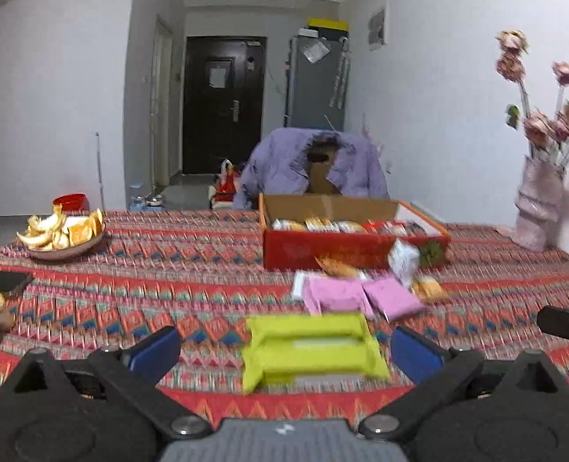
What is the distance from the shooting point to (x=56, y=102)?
7.507 ft

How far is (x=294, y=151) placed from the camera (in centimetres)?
134.9

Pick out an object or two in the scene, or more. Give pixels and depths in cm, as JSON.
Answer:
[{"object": "fruit plate", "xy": [65, 236], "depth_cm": 52.2}]

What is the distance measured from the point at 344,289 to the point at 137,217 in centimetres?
52.4

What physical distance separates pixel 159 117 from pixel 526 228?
12.992 feet

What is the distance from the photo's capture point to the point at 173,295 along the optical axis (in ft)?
1.414

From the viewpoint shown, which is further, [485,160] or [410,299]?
[485,160]

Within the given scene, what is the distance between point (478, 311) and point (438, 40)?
4.932 feet

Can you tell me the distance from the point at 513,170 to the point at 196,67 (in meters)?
4.520

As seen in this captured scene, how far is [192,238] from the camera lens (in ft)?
2.060

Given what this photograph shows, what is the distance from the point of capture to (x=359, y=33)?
8.296 ft

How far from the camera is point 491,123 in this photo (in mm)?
1043

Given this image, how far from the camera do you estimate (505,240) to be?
29.61 inches

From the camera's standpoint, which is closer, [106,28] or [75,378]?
[75,378]

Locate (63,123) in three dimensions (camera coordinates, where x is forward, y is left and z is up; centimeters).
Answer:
(237.0, 197.2, 99.1)

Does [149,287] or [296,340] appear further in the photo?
[149,287]

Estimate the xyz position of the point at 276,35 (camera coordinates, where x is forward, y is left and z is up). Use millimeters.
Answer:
(4226, 123, 2859)

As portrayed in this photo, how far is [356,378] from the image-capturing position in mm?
306
